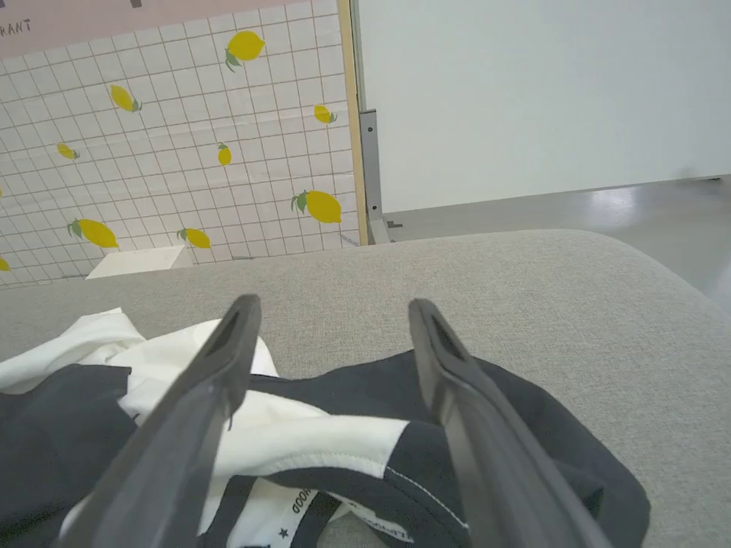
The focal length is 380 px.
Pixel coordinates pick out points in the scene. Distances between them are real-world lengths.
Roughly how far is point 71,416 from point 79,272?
39.90 inches

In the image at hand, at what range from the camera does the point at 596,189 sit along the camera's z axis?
1.168m

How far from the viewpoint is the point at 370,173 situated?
3.406 ft

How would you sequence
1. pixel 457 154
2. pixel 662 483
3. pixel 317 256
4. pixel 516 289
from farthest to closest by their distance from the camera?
pixel 457 154 → pixel 317 256 → pixel 516 289 → pixel 662 483

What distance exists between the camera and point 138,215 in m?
0.885

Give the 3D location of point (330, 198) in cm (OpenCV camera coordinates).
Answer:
(-8.5, -18.2, 90.2)

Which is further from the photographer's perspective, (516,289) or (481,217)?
(481,217)

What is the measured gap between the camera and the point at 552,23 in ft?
2.970

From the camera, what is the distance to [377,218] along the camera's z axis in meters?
1.126

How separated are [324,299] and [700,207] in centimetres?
134.4

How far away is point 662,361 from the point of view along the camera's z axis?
27.8cm

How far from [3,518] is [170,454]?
0.184 meters

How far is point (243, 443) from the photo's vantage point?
6.35 inches

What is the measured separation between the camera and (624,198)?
1.271 m

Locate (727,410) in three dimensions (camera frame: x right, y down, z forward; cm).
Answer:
(21.9, 8.3, 24.4)

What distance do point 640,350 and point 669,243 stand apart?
989mm

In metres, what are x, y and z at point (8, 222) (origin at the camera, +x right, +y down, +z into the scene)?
(-0.929, -0.135, 0.857)

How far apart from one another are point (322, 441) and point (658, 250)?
46.33 inches

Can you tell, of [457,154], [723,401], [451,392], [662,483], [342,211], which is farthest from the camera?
[457,154]

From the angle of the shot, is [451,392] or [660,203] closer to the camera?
[451,392]

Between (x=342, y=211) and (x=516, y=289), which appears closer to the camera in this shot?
(x=516, y=289)

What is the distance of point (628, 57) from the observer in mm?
965
